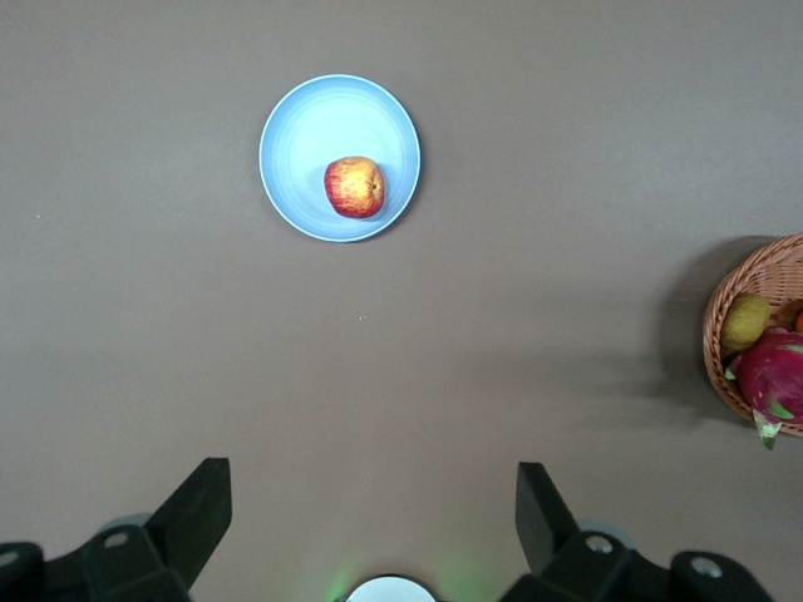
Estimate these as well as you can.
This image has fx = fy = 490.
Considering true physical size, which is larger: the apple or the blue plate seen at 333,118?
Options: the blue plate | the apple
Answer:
the blue plate
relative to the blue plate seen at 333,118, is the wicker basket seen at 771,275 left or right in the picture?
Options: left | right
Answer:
right
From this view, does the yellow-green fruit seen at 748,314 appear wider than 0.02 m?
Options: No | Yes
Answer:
Yes
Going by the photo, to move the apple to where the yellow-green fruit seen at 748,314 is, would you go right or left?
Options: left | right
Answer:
right
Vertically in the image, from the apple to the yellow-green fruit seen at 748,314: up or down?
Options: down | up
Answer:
down
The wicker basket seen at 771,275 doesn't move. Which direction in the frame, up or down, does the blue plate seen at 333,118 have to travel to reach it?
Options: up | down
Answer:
down
